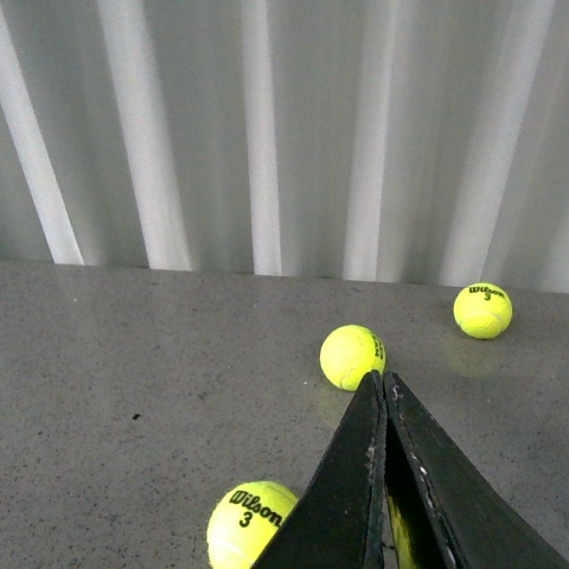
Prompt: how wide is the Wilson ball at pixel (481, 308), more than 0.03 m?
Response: Yes

